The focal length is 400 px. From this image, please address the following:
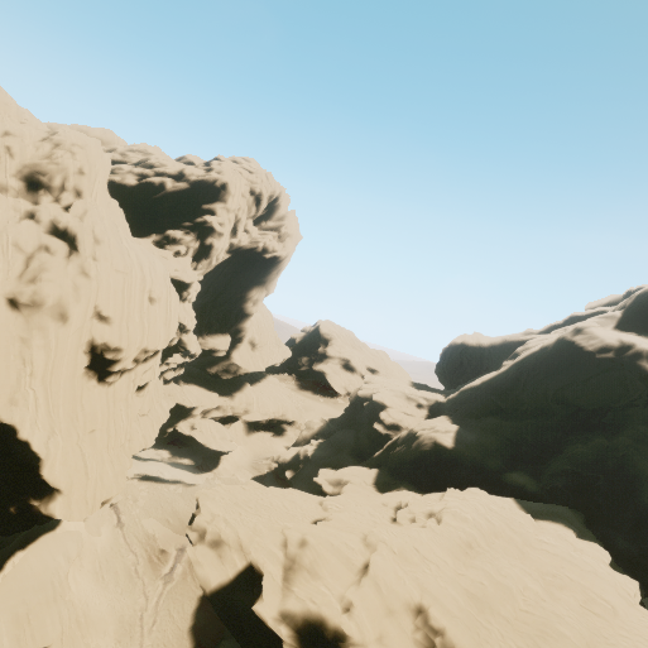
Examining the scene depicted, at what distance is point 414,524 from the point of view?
3245cm

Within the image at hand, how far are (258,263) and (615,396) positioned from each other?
49132 mm

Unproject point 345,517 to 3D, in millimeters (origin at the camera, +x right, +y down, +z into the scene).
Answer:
(1629, 15555, 32798)

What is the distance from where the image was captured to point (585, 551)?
3266 cm

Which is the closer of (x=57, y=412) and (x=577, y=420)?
(x=57, y=412)

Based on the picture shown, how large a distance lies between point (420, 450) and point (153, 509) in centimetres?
3509

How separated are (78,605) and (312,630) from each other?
29.8 m

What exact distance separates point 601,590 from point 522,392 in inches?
1058

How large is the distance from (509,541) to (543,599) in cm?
486

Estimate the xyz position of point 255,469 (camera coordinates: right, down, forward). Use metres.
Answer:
(-11.36, 23.76, 65.94)

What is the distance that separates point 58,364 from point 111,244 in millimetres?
12197

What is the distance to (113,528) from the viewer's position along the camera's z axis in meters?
47.5

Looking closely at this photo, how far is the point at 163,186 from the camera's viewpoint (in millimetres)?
51676

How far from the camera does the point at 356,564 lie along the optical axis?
85.2 feet

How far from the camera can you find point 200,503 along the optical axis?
33.0m

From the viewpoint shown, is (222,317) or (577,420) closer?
(577,420)

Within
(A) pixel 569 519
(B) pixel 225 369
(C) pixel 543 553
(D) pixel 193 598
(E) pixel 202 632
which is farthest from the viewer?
(B) pixel 225 369

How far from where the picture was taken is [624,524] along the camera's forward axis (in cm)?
3817

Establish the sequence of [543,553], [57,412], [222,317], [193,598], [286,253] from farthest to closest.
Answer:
[222,317] > [286,253] > [193,598] > [543,553] > [57,412]

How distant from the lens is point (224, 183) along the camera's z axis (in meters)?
54.3

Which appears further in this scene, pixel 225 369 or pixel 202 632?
pixel 225 369

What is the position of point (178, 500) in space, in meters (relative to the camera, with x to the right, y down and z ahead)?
(-20.04, 24.19, 54.70)

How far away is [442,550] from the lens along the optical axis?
92.9 feet
